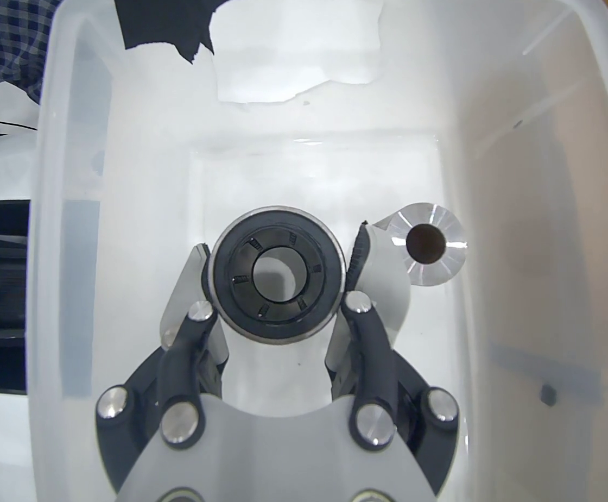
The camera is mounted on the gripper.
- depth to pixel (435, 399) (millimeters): 70
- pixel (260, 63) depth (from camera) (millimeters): 110
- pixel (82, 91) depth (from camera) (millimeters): 79
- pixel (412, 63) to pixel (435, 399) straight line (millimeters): 136
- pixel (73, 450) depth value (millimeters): 70
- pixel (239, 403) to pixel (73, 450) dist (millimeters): 95
